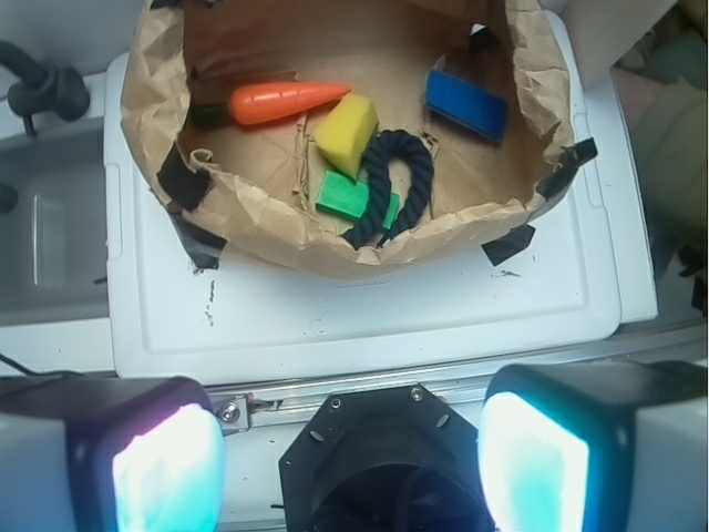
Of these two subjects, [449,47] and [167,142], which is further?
[449,47]

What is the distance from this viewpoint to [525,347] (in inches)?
11.15

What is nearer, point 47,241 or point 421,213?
point 421,213

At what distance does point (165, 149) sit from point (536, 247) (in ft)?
0.90

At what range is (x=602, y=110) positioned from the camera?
298 millimetres

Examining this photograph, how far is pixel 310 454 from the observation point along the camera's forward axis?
10.52 inches

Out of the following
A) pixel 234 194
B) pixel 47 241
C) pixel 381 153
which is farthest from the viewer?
pixel 47 241

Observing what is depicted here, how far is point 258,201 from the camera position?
0.17 m

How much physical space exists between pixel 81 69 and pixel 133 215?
169 mm

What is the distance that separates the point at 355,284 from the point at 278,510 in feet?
0.63

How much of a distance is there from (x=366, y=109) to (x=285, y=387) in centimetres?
22.2

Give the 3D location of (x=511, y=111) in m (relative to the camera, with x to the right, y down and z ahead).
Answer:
(0.138, -0.127, 0.281)

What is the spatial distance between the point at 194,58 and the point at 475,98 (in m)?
0.22

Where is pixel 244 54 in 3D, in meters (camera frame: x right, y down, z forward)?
(-0.078, -0.183, 0.300)

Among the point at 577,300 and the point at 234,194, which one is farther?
the point at 577,300

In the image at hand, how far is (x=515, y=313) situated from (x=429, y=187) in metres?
0.12

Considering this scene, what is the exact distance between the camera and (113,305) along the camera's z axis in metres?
0.30

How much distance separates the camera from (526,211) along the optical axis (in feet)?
0.56

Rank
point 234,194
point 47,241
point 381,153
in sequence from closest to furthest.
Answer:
point 234,194, point 381,153, point 47,241

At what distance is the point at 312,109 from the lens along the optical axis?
12.02 inches

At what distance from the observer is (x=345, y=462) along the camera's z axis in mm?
221

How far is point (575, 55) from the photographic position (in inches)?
11.66

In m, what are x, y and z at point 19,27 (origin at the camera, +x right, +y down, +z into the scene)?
(-0.267, -0.205, 0.263)
